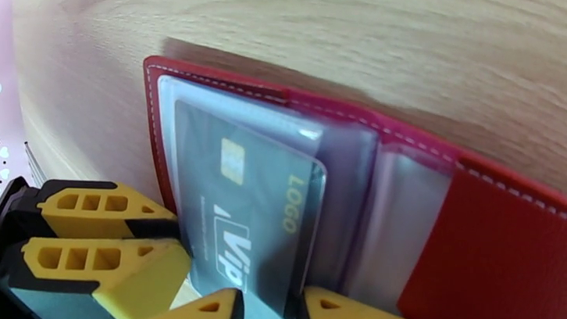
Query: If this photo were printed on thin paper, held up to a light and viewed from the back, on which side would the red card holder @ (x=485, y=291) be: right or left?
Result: left
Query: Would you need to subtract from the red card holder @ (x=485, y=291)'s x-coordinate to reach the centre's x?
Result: yes
